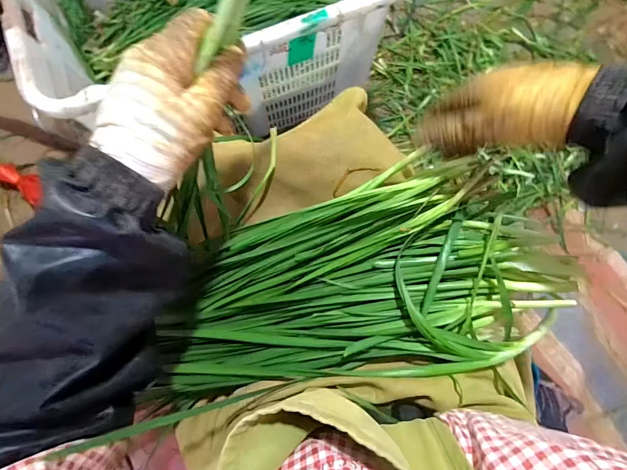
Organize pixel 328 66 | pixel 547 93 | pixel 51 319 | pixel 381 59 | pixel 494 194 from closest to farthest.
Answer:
1. pixel 51 319
2. pixel 547 93
3. pixel 494 194
4. pixel 328 66
5. pixel 381 59

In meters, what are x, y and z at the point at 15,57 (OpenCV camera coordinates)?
(-0.483, -0.287, 0.541)

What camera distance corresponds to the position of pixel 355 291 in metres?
0.322

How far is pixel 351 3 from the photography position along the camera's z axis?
0.548 meters

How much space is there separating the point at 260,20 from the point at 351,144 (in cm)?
53.0

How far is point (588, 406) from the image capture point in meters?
0.742

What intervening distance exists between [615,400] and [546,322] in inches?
27.40

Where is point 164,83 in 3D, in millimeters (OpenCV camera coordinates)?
(-88, -90, 199)

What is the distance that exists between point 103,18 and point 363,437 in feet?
3.295

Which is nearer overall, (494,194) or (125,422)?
(125,422)

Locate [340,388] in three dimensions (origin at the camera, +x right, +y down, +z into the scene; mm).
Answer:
(22, 125, 273)

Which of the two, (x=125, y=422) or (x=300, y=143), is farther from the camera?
(x=300, y=143)

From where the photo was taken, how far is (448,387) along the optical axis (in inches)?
11.01

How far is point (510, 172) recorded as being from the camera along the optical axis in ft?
2.675

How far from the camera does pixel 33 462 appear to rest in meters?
0.189

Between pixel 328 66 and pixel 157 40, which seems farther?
pixel 328 66

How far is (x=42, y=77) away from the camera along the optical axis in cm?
56.2

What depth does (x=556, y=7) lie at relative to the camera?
3.109 ft

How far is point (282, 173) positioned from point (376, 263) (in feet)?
0.473

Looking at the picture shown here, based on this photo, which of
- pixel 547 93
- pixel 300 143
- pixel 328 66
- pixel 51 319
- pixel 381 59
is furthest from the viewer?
pixel 381 59

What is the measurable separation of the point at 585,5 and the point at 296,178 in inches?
44.50

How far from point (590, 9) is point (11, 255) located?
1.367 meters

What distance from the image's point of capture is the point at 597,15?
3.049 feet
